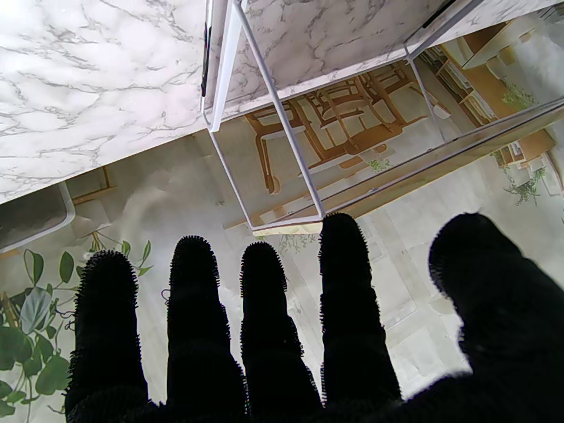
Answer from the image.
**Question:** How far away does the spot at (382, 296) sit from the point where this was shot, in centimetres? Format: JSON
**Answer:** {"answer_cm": 74.2}

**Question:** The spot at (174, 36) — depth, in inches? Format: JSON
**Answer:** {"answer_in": 10.1}

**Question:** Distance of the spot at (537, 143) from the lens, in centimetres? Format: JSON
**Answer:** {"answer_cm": 96.3}

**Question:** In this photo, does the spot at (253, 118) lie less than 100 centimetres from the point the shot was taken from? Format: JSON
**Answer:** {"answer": true}

